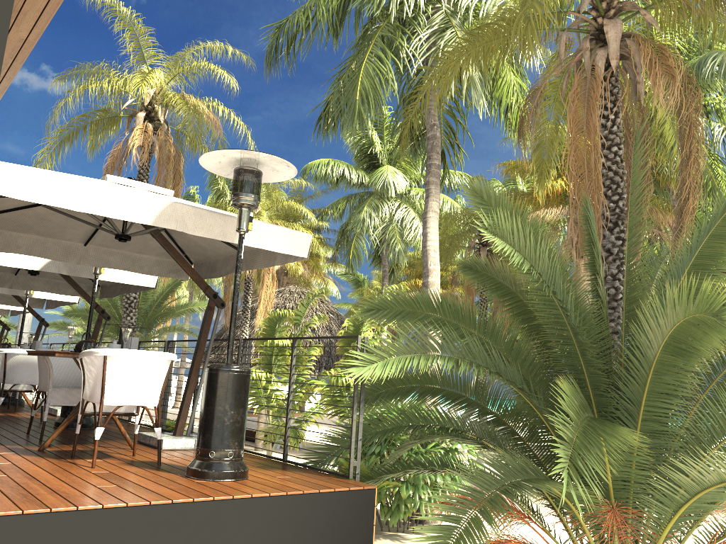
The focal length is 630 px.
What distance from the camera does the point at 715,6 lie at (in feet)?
25.4

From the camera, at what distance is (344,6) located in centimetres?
1491

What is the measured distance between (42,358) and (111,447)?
1009 millimetres

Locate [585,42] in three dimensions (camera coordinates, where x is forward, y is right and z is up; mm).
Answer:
(8254, 2918, 2863)

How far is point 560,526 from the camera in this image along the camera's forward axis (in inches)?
512

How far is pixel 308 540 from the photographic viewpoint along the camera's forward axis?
12.4 ft

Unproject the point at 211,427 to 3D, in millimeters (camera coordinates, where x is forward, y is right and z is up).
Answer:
(4029, -970, -1074)

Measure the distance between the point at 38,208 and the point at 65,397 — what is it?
1.73 m

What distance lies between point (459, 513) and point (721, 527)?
7.26 feet

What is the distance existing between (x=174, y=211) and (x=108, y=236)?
2145mm

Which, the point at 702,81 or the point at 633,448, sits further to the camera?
the point at 702,81

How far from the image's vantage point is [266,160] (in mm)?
4452

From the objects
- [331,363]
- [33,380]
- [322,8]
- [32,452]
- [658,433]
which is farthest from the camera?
[331,363]

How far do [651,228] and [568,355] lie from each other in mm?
14453

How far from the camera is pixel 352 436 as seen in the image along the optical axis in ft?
14.3

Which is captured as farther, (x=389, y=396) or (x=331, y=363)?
(x=331, y=363)

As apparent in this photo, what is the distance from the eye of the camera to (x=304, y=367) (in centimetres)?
1517

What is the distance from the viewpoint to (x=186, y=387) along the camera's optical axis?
18.9 ft

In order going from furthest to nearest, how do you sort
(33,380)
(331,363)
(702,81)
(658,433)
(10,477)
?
(331,363), (702,81), (33,380), (658,433), (10,477)

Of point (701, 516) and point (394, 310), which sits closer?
point (701, 516)

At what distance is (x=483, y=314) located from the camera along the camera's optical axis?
5.80 metres

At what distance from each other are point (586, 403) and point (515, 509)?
2.01 metres

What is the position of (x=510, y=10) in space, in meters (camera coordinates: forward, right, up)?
(9.31, 2.18, 3.70)
